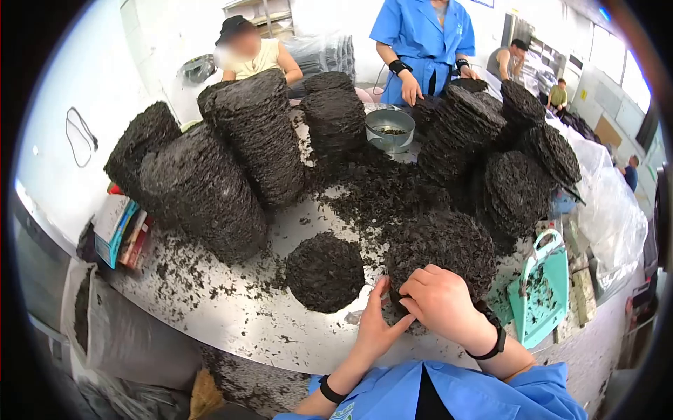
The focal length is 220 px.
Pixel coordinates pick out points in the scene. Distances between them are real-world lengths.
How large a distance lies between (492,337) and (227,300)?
24.42 inches

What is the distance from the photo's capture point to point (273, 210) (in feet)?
2.197

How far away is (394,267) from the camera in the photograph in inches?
14.69

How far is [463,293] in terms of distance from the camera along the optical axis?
0.250m

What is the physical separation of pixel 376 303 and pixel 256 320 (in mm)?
342

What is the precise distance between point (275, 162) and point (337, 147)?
29.7cm

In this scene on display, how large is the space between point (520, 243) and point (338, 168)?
70.2 cm

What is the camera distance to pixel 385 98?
3.596 ft

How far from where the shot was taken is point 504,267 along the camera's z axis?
50.9 cm

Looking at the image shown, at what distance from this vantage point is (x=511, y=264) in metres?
0.516

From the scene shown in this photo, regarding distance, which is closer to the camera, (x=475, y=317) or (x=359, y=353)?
(x=475, y=317)

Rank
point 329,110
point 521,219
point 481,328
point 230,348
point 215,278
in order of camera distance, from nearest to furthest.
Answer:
point 481,328 < point 521,219 < point 230,348 < point 215,278 < point 329,110

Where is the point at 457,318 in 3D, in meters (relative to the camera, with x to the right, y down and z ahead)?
(0.146, 0.131, 0.230)

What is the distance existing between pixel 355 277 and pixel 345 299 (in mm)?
61

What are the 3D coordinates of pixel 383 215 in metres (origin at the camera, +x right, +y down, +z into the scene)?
(0.118, -0.007, 0.637)

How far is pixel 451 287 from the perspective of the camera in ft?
0.817

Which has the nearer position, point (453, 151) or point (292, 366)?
point (292, 366)

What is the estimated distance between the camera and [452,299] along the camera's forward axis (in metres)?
0.240

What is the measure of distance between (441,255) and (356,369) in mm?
248

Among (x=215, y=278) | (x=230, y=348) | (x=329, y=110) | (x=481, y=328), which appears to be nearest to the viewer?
(x=481, y=328)

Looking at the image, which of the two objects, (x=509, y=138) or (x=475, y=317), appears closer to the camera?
(x=475, y=317)

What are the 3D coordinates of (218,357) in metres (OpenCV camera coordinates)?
(-0.790, 0.887, 0.978)

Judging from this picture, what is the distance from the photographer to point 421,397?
0.193m
